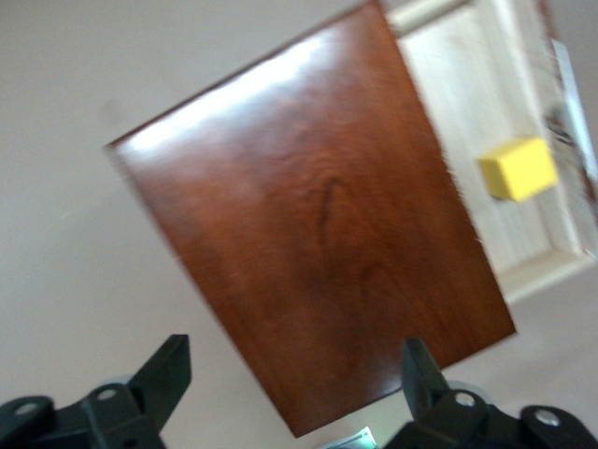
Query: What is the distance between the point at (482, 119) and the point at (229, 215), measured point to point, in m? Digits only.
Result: 0.296
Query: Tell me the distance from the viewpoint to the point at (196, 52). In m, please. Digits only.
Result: 0.481
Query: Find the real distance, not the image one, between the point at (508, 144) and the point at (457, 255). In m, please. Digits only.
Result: 0.152
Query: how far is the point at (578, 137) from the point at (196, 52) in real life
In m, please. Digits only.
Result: 0.453
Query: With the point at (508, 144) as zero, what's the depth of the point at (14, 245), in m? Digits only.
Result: 0.136
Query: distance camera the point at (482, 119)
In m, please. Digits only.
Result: 0.397
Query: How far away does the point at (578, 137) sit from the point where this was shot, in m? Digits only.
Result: 0.343
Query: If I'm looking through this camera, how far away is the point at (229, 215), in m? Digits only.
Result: 0.321
